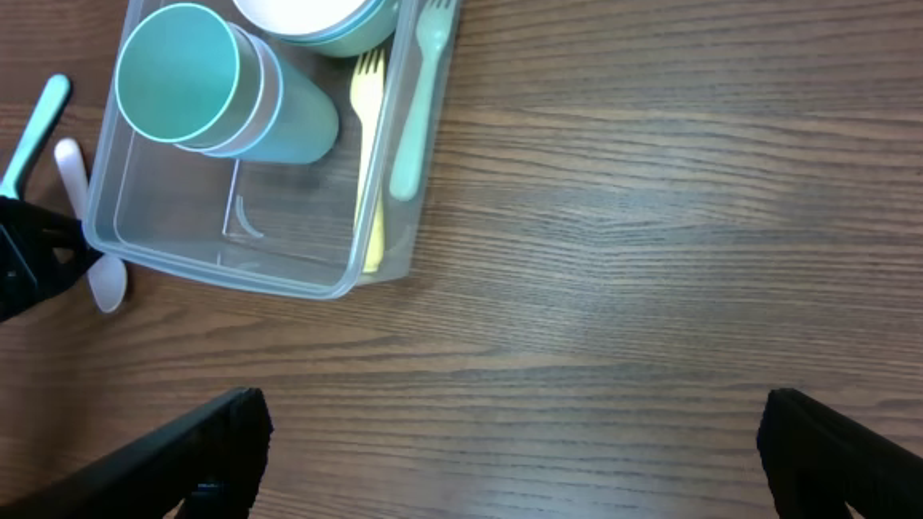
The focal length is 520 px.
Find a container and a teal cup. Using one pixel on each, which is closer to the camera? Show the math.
Container: at (249, 225), depth ~ 39.6 cm
Teal cup: at (186, 74), depth ~ 30.7 cm
Depths: 30.7 < 39.6
Closer: teal cup
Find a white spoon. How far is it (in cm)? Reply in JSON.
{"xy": [107, 272], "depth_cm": 41.1}
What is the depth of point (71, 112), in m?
0.448
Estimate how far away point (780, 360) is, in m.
0.306
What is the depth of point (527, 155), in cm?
35.3
